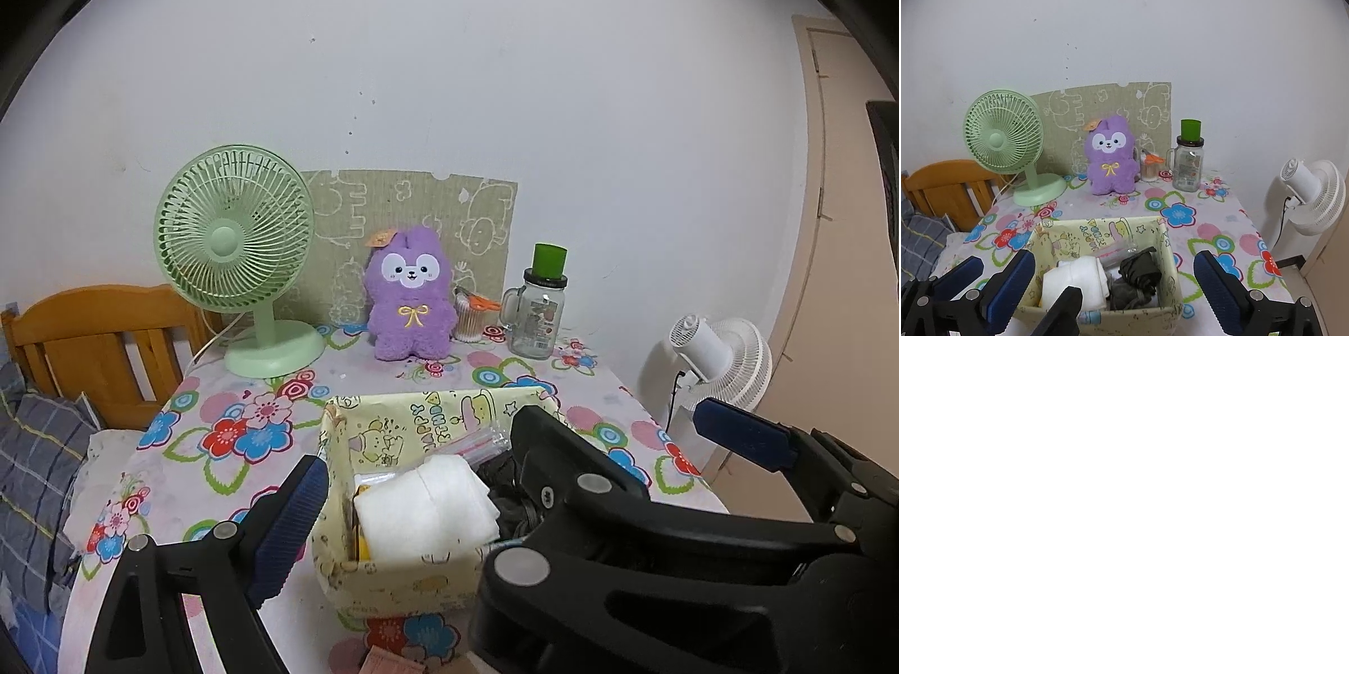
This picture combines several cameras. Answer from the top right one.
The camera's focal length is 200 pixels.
Question: Any idea how wide the purple plush toy near (1111, 158) is in cm? Digits only.
Answer: 12.5

Question: Which is nearer to the camera, would you say: the cotton-swab cup near (1150, 168) or the dark rolled cloth near (1142, 273)?
Answer: dark rolled cloth

Question: Give the depth of the folded white cloth near (1080, 282) relative to the camera. Give it in cm. Digits only.
Answer: 22.0

Question: Determine whether the yellow cartoon-print fabric box near (1142, 318) or the wooden bed near (949, 191) is closer to the camera.
Answer: yellow cartoon-print fabric box

Question: What's the z-distance of the green desk fan near (1008, 145) from the camera in cm? Digits only.
Answer: 39.4

